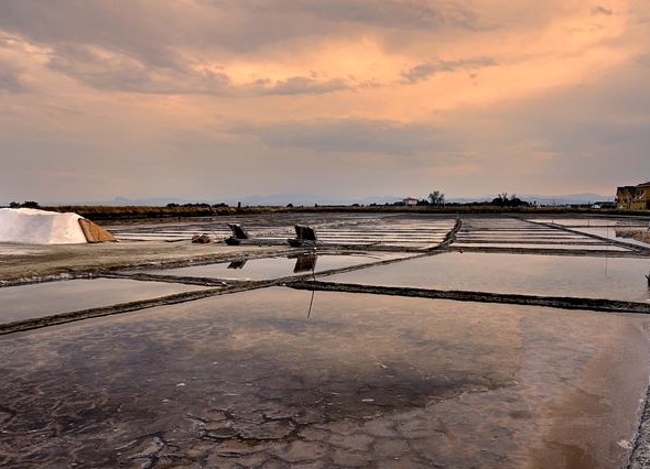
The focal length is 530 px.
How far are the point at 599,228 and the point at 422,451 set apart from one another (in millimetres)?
32152

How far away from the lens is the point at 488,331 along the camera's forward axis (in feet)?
19.6

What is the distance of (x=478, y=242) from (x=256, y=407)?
18.1 metres

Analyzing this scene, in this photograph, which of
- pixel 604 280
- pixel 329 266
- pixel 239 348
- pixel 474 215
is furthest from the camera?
pixel 474 215

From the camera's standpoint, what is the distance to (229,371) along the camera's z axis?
444 cm

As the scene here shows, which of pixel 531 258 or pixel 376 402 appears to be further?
pixel 531 258

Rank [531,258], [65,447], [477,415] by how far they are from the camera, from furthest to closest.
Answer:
[531,258]
[477,415]
[65,447]

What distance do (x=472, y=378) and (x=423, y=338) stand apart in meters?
1.36

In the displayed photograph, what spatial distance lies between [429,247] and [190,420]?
15308 mm

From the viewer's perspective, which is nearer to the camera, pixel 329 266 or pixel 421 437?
pixel 421 437

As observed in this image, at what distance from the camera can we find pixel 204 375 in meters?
4.31

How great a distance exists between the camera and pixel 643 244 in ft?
61.6

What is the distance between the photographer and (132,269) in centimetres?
1188

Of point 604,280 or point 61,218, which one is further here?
point 61,218

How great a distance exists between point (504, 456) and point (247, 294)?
6.08m

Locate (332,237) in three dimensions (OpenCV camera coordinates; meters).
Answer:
(0.29, 0.16, 23.64)

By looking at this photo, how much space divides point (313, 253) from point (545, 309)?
9.19 meters

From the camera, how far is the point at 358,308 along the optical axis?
7356mm

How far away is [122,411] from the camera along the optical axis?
138 inches

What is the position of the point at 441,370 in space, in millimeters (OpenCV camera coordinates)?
(993, 1174, 4524)

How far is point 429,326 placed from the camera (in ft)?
20.5

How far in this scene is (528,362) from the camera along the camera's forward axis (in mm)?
4808

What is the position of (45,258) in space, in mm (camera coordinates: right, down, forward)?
(-7879, 673, 14397)
